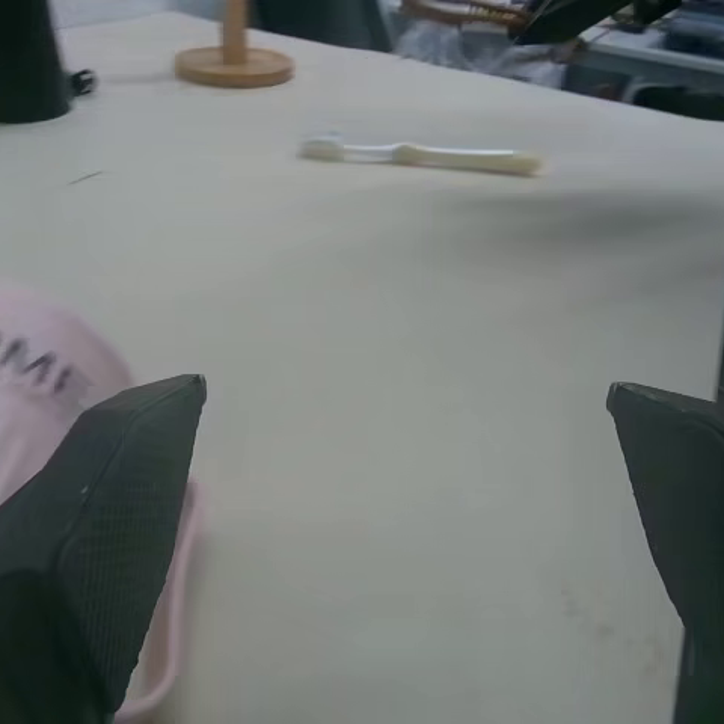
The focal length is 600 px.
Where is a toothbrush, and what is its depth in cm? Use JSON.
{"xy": [326, 147], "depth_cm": 44.9}
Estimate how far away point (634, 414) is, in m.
0.093
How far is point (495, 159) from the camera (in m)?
0.446
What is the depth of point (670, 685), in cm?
16.8
